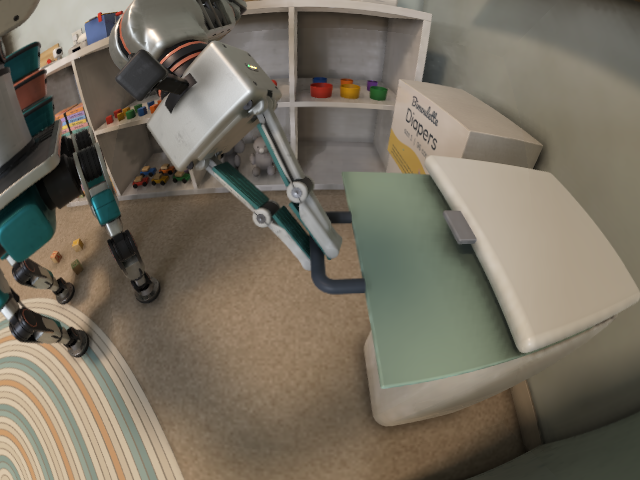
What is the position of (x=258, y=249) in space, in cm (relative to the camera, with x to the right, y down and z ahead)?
(-20.9, 3.2, 90.1)

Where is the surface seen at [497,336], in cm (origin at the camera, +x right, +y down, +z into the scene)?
(13.9, 7.5, 17.0)

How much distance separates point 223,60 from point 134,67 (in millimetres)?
68

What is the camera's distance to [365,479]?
432 millimetres

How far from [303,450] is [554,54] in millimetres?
1087

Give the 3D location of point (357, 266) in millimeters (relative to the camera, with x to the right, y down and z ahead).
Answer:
(121, 85, 864)

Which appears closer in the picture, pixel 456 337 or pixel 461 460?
pixel 456 337

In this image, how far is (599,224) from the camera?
329 mm

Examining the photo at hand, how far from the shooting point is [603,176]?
1.008 feet

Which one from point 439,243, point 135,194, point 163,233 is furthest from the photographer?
point 135,194

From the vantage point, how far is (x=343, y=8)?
24.84 inches

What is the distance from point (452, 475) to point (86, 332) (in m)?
1.132

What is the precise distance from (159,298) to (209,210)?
0.430 meters

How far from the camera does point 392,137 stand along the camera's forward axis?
0.827 m

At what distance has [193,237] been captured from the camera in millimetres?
931

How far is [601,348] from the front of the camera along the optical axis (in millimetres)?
294

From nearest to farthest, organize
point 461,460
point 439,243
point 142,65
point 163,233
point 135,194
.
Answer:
point 142,65 → point 439,243 → point 461,460 → point 163,233 → point 135,194

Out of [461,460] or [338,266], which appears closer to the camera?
[461,460]

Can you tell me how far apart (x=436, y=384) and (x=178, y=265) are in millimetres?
848

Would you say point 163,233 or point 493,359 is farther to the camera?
point 163,233

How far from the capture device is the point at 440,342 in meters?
0.170

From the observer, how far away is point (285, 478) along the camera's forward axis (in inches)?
16.99

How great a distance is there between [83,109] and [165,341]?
3.467ft
